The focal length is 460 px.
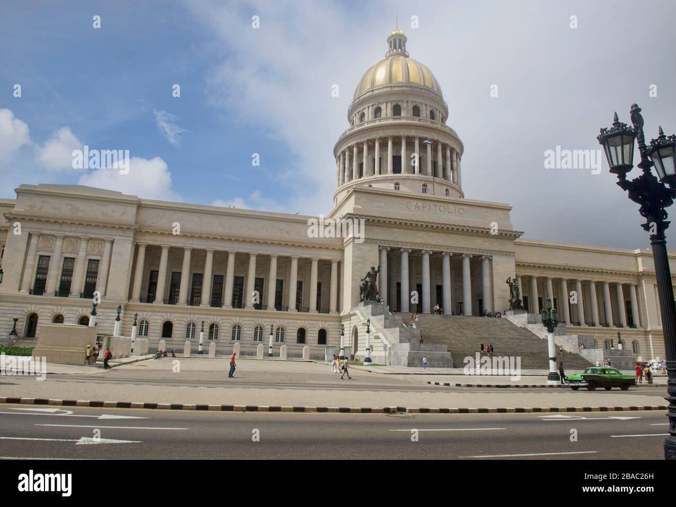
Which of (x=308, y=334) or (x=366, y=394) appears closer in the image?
(x=366, y=394)

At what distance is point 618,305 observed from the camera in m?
68.9

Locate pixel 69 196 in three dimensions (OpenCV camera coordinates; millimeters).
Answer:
(-30033, -6346, 51774)

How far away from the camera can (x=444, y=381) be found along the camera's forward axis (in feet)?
85.4

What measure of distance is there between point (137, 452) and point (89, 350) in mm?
22638

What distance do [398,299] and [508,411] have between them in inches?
1634

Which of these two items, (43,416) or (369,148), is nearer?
(43,416)

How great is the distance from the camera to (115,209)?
5261 cm

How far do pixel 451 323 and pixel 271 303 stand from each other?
20.7 m

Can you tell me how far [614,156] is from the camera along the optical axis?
8280mm

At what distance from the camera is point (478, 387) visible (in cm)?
2435

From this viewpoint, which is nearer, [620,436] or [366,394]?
[620,436]

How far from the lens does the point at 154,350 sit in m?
50.4

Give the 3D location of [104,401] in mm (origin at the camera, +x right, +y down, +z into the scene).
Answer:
(-6560, 4147, 12979)

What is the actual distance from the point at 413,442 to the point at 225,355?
1709 inches

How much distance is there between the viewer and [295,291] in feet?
184

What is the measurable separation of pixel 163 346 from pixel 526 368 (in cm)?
3214

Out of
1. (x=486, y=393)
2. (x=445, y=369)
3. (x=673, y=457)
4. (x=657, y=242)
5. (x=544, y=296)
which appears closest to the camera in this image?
(x=673, y=457)

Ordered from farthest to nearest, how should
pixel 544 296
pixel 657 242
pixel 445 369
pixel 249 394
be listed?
pixel 544 296 > pixel 445 369 > pixel 249 394 > pixel 657 242

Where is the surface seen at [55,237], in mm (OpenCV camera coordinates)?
(-30833, -1795, 50552)

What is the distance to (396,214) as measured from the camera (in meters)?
54.7

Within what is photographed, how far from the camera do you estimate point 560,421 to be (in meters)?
12.8

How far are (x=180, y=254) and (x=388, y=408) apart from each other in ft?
157
